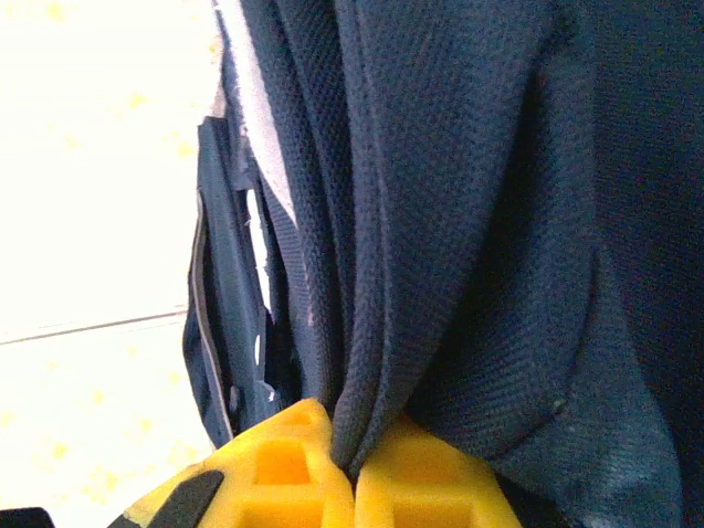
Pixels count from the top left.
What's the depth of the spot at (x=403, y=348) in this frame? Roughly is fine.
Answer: 6 cm
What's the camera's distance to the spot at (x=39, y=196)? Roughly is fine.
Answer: 52 cm
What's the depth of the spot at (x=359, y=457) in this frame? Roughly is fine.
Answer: 7 cm
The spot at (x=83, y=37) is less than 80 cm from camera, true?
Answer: Yes
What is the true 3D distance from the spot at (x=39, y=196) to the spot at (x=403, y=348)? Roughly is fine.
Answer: 60 cm
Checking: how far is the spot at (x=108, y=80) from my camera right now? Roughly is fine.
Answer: 43 cm
